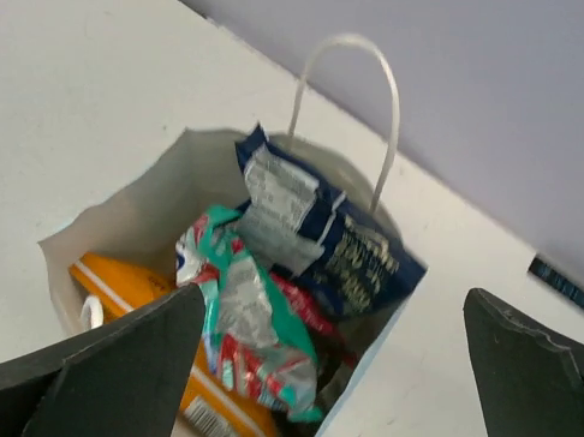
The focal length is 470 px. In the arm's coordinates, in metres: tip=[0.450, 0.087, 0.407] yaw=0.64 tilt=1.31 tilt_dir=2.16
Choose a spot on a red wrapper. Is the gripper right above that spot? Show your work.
Red wrapper: at (309, 303)
Spot straight below the gripper: (292, 366)
Error right in the picture ≈ 0.014 m
Error up in the picture ≈ 0.056 m
Picture right, in the arm's axes = (cos(yaw), sin(yaw)) = (cos(0.64), sin(0.64)) = (0.802, 0.597)
Picture up, in the arm's axes = (-sin(yaw), cos(yaw)) = (-0.597, 0.802)
Move = error right · picture right + error up · picture up = 0.014 · (0.802, 0.597) + 0.056 · (-0.597, 0.802) = (-0.022, 0.053) m
Goal = tip + move = (0.450, 0.087) + (-0.022, 0.053) = (0.428, 0.140) m
Length of the move = √((-0.022)² + 0.053²) = 0.057 m
Lined up (within 0.02 m)? 0.057 ≥ 0.02, so no
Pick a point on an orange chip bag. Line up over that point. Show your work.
Orange chip bag: at (197, 403)
Spot straight below the gripper: (292, 366)
Error right in the picture ≈ -0.054 m
Error up in the picture ≈ -0.019 m
Picture right, in the arm's axes = (cos(yaw), sin(yaw)) = (cos(0.64), sin(0.64)) = (0.802, 0.597)
Picture up, in the arm's axes = (-sin(yaw), cos(yaw)) = (-0.597, 0.802)
Move = error right · picture right + error up · picture up = -0.054 · (0.802, 0.597) + (-0.019) · (-0.597, 0.802) = (-0.032, -0.047) m
Goal = tip + move = (0.450, 0.087) + (-0.032, -0.047) = (0.418, 0.040) m
Length of the move = √((-0.032)² + (-0.047)²) = 0.057 m
Lined up before moving (within 0.02 m)? 0.057 ≥ 0.02, so no
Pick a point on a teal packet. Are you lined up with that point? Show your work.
Teal packet: at (248, 324)
Spot straight below the gripper: (292, 366)
Error right in the picture ≈ -0.028 m
Error up in the picture ≈ 0.025 m
Picture right, in the arm's axes = (cos(yaw), sin(yaw)) = (cos(0.64), sin(0.64)) = (0.802, 0.597)
Picture up, in the arm's axes = (-sin(yaw), cos(yaw)) = (-0.597, 0.802)
Move = error right · picture right + error up · picture up = -0.028 · (0.802, 0.597) + 0.025 · (-0.597, 0.802) = (-0.037, 0.003) m
Goal = tip + move = (0.450, 0.087) + (-0.037, 0.003) = (0.413, 0.090) m
Length of the move = √((-0.037)² + 0.003²) = 0.037 m
Lined up (within 0.02 m)? 0.037 ≥ 0.02, so no
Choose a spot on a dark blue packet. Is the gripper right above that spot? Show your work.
Dark blue packet: at (329, 247)
Spot straight below the gripper: (292, 366)
Error right in the picture ≈ 0.019 m
Error up in the picture ≈ 0.078 m
Picture right, in the arm's axes = (cos(yaw), sin(yaw)) = (cos(0.64), sin(0.64)) = (0.802, 0.597)
Picture up, in the arm's axes = (-sin(yaw), cos(yaw)) = (-0.597, 0.802)
Move = error right · picture right + error up · picture up = 0.019 · (0.802, 0.597) + 0.078 · (-0.597, 0.802) = (-0.031, 0.074) m
Goal = tip + move = (0.450, 0.087) + (-0.031, 0.074) = (0.419, 0.161) m
Length of the move = √((-0.031)² + 0.074²) = 0.080 m
Lined up (within 0.02 m)? 0.080 ≥ 0.02, so no
